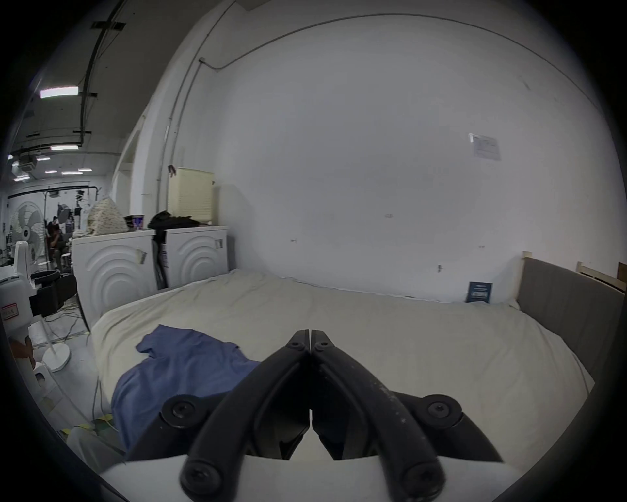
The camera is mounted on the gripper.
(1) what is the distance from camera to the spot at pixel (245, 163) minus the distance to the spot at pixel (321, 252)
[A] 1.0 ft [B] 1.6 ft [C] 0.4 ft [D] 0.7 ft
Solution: [D]
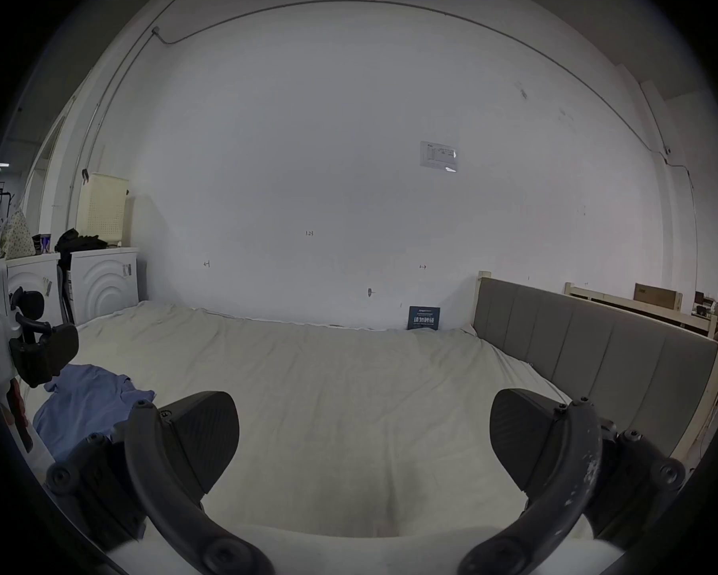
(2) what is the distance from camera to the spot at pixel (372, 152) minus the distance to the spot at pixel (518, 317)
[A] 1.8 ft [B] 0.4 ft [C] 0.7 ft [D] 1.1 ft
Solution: [D]
